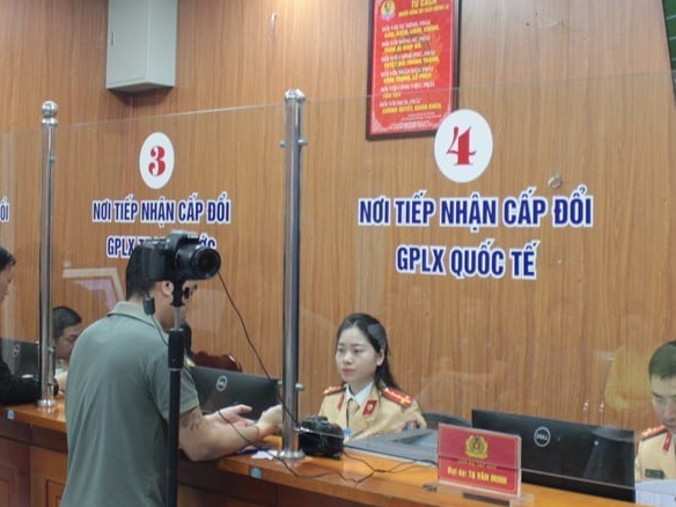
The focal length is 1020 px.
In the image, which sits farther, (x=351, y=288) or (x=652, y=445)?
(x=351, y=288)

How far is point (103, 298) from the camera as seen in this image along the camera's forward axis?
333 cm

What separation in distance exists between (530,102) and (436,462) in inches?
32.7

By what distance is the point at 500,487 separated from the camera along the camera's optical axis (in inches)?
84.3

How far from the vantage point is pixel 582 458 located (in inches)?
86.8

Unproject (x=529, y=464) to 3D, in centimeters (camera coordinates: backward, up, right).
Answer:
(-227, -47, 42)

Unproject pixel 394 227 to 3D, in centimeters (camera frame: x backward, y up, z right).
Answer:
(-247, 6, 14)

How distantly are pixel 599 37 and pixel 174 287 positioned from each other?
239 cm

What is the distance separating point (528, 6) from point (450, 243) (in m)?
2.21

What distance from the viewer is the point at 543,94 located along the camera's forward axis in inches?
85.5

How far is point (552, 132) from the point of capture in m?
2.16

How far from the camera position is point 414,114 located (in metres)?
4.08

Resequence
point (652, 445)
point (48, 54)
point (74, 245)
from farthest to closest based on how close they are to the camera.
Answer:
point (48, 54)
point (74, 245)
point (652, 445)

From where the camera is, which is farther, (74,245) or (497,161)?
(74,245)

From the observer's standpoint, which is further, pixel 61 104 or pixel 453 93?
pixel 61 104

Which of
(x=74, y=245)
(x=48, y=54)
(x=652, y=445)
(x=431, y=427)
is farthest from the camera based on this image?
(x=48, y=54)

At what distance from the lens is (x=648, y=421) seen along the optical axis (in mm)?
2087

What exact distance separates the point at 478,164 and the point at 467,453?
2.07ft

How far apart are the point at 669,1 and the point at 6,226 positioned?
251 cm

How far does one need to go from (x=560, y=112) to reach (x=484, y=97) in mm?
194

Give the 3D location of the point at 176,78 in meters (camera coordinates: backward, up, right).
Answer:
(-5.73, 0.99, -0.91)

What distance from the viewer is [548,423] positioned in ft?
7.33

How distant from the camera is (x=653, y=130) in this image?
2.01m
